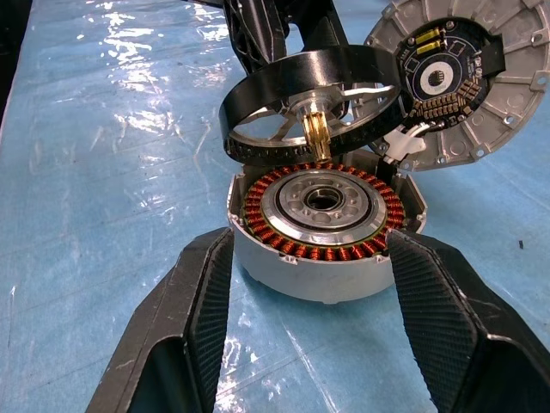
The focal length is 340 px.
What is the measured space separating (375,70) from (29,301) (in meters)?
0.20

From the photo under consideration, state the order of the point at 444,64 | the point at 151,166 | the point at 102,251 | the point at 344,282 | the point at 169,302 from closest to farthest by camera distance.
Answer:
1. the point at 169,302
2. the point at 344,282
3. the point at 444,64
4. the point at 102,251
5. the point at 151,166

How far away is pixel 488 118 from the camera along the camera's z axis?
15.9 cm

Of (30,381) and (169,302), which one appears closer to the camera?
(169,302)

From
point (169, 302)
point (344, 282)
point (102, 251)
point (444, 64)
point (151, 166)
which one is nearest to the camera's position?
point (169, 302)

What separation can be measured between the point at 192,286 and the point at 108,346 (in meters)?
0.11

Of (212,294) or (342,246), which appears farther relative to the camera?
(342,246)

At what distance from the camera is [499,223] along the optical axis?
203 mm

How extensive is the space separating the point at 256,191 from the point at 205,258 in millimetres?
104

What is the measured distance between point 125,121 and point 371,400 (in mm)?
286

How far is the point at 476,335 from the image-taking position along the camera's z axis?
0.06m

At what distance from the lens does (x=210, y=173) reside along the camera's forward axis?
0.815 feet

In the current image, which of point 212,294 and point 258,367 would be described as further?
point 258,367

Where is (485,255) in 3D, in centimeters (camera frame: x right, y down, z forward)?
(11.8, 2.6, 18.4)

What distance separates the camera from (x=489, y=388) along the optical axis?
6.3 cm

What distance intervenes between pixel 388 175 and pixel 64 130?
0.902 feet

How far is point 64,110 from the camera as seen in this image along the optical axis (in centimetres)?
32.3

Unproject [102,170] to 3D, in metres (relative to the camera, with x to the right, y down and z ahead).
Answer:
(-0.126, -0.028, 0.252)

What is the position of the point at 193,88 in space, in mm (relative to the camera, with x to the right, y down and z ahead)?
(-81, -125, 354)

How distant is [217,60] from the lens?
40.9 centimetres

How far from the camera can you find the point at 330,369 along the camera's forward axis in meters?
0.14

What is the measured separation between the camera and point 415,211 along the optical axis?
166mm

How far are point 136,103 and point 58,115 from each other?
7.1 cm
